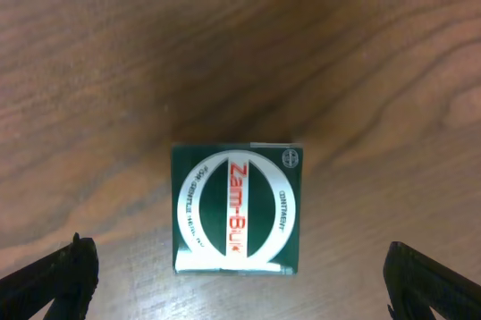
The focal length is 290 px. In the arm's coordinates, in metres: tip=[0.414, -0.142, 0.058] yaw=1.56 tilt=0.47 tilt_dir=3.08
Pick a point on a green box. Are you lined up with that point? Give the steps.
Green box: at (236, 208)
Where the gripper would land: (238, 235)
Error right in the picture ≈ -0.001 m
Error up in the picture ≈ 0.013 m
Picture right, in the arm's axes = (cos(yaw), sin(yaw)) = (cos(1.56), sin(1.56)) = (0.011, 1.000)
Picture up, in the arm's axes = (-sin(yaw), cos(yaw)) = (-1.000, 0.011)
Move = error right × picture right + error up × picture up = -0.001 × (0.011, 1.000) + 0.013 × (-1.000, 0.011) = (-0.013, -0.001) m
New position = tip + move = (0.414, -0.142) + (-0.013, -0.001) = (0.401, -0.143) m
Distance to move = √((-0.013)² + (-0.001)²) = 0.013 m
Lined up (within 0.02 m)? 0.013 < 0.02, so yes
